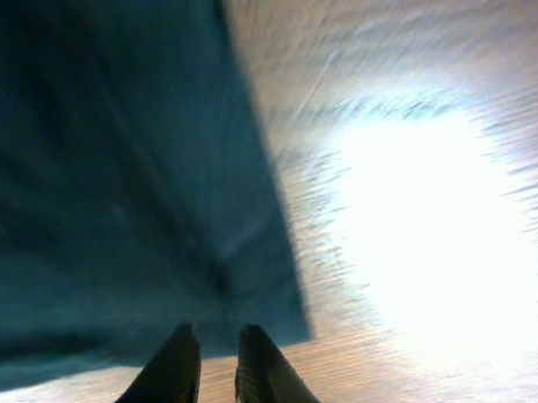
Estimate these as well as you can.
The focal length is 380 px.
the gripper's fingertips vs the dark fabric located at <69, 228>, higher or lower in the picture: lower
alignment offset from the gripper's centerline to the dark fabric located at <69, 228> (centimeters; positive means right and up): -3.8, 2.6
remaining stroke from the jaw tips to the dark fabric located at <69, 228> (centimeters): 1.3
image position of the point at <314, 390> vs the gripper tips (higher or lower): lower
